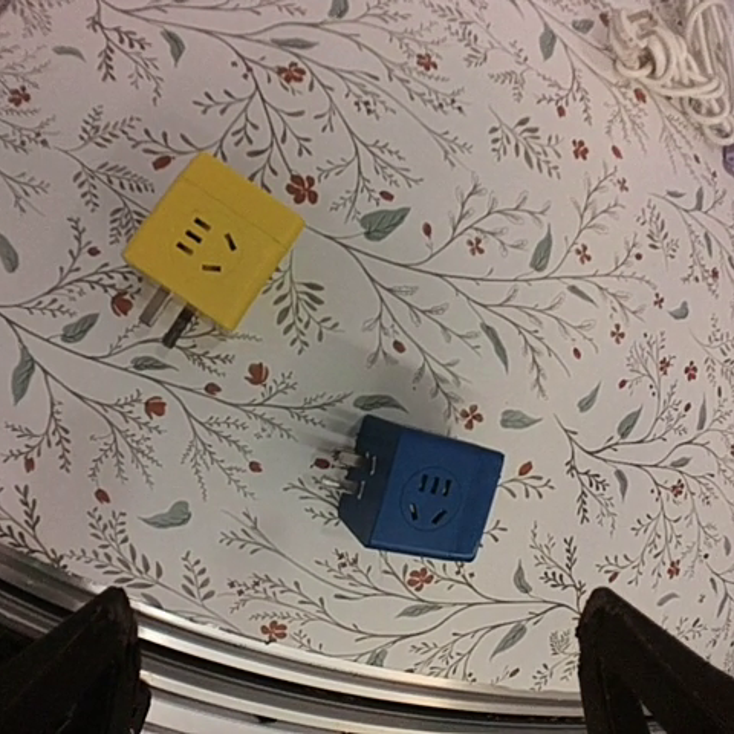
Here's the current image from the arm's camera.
Q: Which answer, right or left, is the true side of the gripper where the yellow plug at [213, 243] sits in the camera view?
[1] right
[2] left
A: 2
Q: To shift the view from the blue cube plug at [427, 485] toward the yellow plug at [213, 243], should the camera pan right or left?
[1] left
[2] right
A: 1
